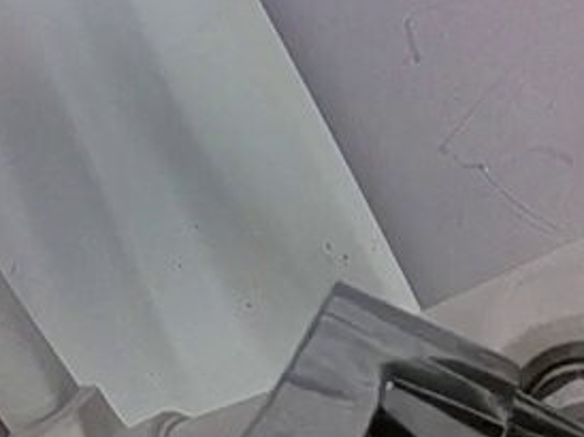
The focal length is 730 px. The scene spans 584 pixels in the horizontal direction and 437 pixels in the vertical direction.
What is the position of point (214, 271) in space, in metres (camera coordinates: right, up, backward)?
(-0.039, -0.027, -0.366)

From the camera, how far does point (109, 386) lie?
0.838ft

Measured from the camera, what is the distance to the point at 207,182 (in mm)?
408

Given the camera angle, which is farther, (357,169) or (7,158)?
(357,169)

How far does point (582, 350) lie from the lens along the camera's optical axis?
14.1 centimetres

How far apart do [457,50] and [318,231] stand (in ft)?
0.857

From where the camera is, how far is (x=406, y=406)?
121mm

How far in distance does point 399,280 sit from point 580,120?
8.85 inches

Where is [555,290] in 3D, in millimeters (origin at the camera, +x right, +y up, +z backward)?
(55, -16, -146)

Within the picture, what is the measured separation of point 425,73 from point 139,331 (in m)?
0.476

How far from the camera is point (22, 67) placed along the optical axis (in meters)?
0.298

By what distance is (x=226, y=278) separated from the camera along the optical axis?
1.223 feet

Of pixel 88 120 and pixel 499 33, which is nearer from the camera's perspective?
pixel 88 120

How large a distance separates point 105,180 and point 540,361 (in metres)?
0.224

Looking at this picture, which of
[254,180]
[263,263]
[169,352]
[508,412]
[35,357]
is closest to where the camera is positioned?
[508,412]

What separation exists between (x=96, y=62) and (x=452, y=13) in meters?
0.420

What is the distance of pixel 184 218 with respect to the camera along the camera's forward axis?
36.4 cm

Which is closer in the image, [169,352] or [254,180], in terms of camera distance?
[169,352]

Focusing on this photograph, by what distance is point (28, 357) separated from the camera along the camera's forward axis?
188mm

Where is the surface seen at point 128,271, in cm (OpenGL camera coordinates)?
(-6.8, -2.3, -29.9)

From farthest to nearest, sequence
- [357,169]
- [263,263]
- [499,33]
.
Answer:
[357,169]
[499,33]
[263,263]

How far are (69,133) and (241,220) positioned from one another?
138 millimetres

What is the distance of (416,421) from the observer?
119 millimetres
